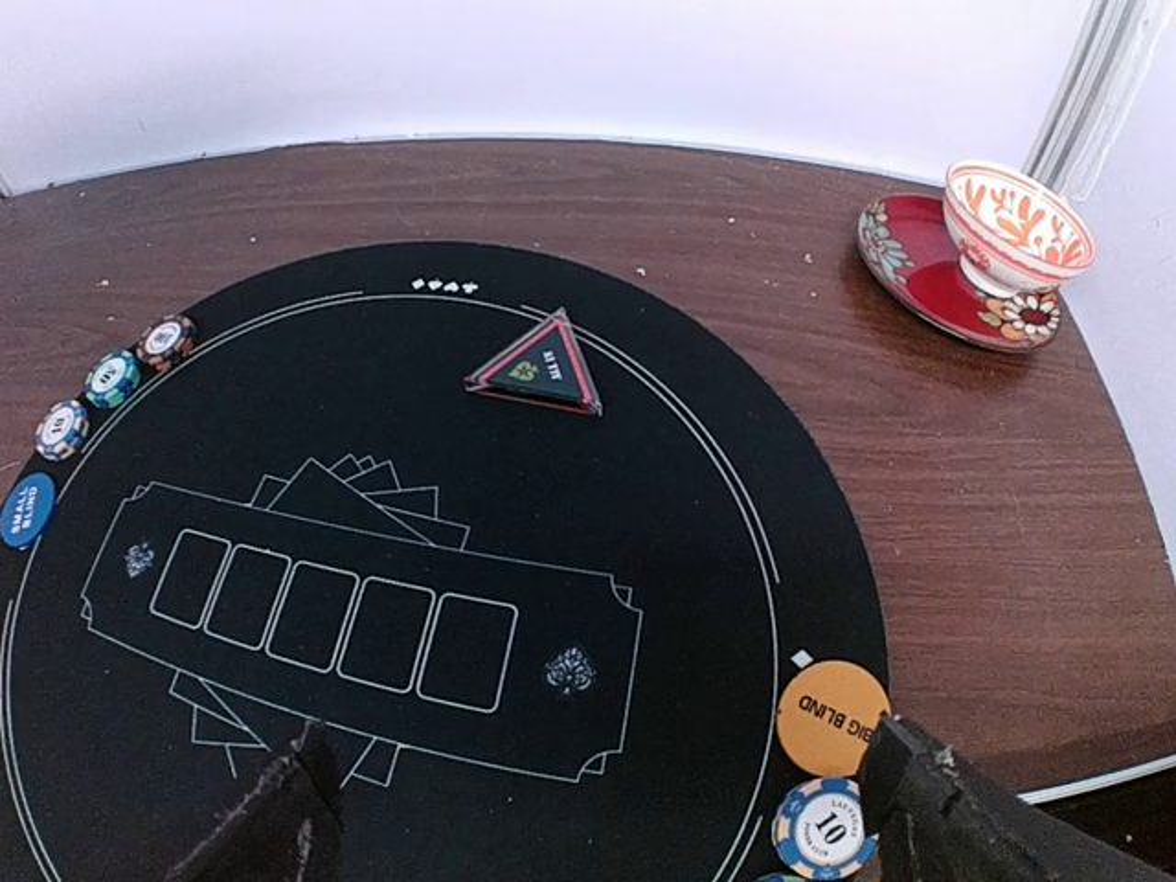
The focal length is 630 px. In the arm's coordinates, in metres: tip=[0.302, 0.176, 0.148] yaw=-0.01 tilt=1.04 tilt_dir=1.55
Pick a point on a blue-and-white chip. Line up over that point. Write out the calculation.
Blue-and-white chip: at (818, 827)
Spot straight below the gripper: (604, 801)
Gap right in the picture ≈ 0.077 m
Gap up in the picture ≈ -0.016 m
Picture right, in the arm's axes = (cos(yaw), sin(yaw)) = (cos(-0.01), sin(-0.01)) = (1.000, -0.010)
Picture up, in the arm's axes = (-sin(yaw), cos(yaw)) = (0.010, 1.000)
Move = gap right × picture right + gap up × picture up = 0.077 × (1.000, -0.010) + (-0.016) × (0.010, 1.000) = (0.077, -0.017) m
Target = tip + move = (0.302, 0.176) + (0.077, -0.017) = (0.379, 0.159) m
Distance to move = √(0.077² + (-0.017)²) = 0.079 m
Lined up before moving (within 0.02 m)? 0.079 ≥ 0.02, so no
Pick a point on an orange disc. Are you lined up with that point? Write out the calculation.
Orange disc: at (831, 708)
Spot straight below the gripper: (604, 801)
Gap right in the picture ≈ 0.091 m
Gap up in the picture ≈ 0.031 m
Picture right, in the arm's axes = (cos(yaw), sin(yaw)) = (cos(-0.01), sin(-0.01)) = (1.000, -0.010)
Picture up, in the arm's axes = (-sin(yaw), cos(yaw)) = (0.010, 1.000)
Move = gap right × picture right + gap up × picture up = 0.091 × (1.000, -0.010) + 0.031 × (0.010, 1.000) = (0.091, 0.030) m
Target = tip + move = (0.302, 0.176) + (0.091, 0.030) = (0.393, 0.206) m
Distance to move = √(0.091² + 0.030²) = 0.096 m
Lined up (within 0.02 m)? 0.096 ≥ 0.02, so no
